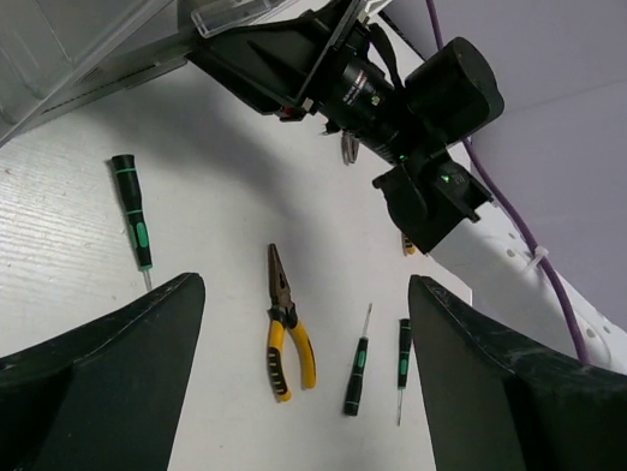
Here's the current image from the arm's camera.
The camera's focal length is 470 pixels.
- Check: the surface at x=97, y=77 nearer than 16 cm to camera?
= no
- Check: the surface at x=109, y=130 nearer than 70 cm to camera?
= yes
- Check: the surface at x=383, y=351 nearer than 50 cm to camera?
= no
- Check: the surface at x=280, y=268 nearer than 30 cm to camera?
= no
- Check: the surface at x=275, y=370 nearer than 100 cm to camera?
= yes
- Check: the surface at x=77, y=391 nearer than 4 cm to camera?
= no
